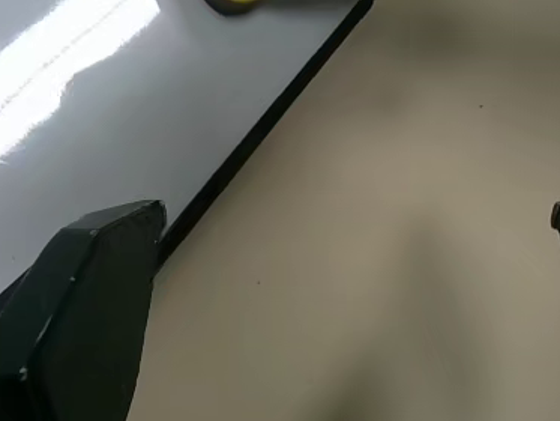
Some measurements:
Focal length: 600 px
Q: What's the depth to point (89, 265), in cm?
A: From the lens, point (89, 265) is about 7.3 cm away.
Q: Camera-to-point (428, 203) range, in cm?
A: The distance between the lens and point (428, 203) is 18.0 cm.
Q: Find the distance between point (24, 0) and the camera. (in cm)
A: Relative to the camera, point (24, 0) sits at a depth of 14.4 cm.
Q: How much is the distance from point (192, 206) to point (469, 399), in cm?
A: The 3D distance between point (192, 206) and point (469, 399) comes to 9.0 cm.
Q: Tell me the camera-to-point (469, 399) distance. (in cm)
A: From where the picture was taken, point (469, 399) is about 16.0 cm away.
